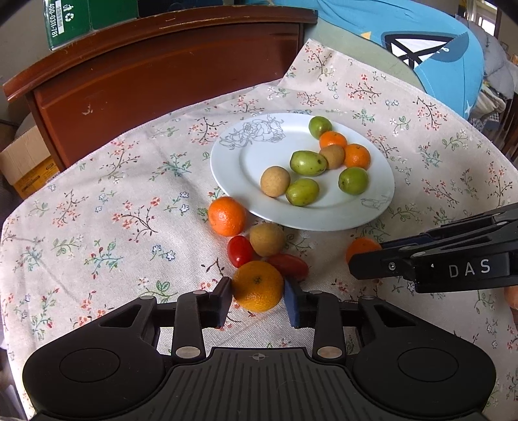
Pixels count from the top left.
right or left: where does the brown fruit at (x=266, y=239) have to go to get to the floral cloth at (x=113, y=226)? left
Horizontal direction for moving the floral cloth at (x=113, y=226) to the white plate at (x=233, y=168)? (left/right) right
Compared to the brown fruit at (x=266, y=239), is the brown wooden cabinet at (x=161, y=81) more to the left or to the right in this photo? left
Relative to the tangerine, tell me if the brown wooden cabinet at (x=161, y=81) is right or left in the image. left
Which direction on screen, down or up, brings the brown wooden cabinet at (x=161, y=81) to the white plate at (x=233, y=168)? down
Is a gripper opening of 48 mm too small to fit around the brown fruit at (x=266, y=239)? no
quick depth q: does the brown wooden cabinet at (x=161, y=81) need to go farther from the cam or closer to the cam to get to the brown fruit at (x=266, y=239)? closer
Tell me whether the tangerine has to head closer to the camera or farther from the camera to reach the brown wooden cabinet at (x=161, y=81). farther
